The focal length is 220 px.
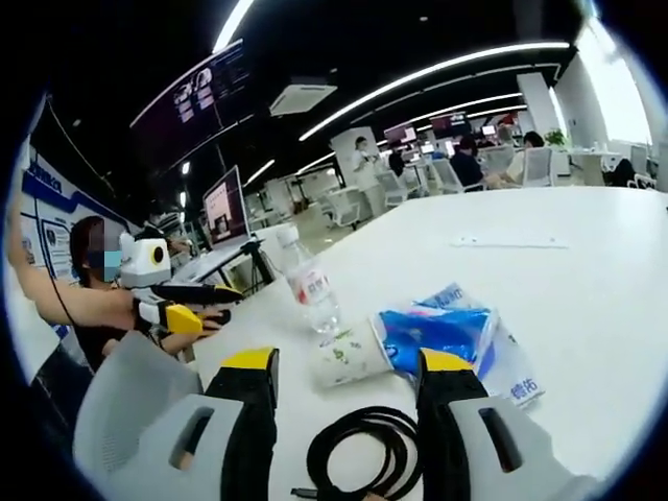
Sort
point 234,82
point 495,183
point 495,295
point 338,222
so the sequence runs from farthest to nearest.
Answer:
point 338,222 > point 495,183 > point 234,82 > point 495,295

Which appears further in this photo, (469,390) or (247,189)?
(247,189)

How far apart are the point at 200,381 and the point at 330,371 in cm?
28.6

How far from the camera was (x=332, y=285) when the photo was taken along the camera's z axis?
51.5 centimetres

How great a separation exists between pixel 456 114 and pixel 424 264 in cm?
331.0

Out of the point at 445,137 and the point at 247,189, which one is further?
the point at 247,189

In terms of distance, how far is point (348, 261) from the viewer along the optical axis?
62.7 cm

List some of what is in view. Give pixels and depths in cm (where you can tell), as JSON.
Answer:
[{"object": "bottle", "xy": [313, 292], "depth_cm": 32.1}, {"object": "chair", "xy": [125, 407]}]

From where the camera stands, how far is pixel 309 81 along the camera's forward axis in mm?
2354

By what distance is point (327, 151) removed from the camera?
5013mm

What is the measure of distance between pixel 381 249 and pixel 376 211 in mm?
3138

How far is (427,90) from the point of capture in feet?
12.892

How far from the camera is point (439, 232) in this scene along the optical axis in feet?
1.929

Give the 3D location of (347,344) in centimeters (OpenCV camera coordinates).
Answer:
(0.4, 9.7, 22.3)

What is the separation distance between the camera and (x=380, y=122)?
4749 millimetres

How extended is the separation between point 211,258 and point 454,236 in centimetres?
76.1

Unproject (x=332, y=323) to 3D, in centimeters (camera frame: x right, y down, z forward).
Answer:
(-1.8, 11.2, 34.9)

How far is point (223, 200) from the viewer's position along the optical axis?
0.685 meters
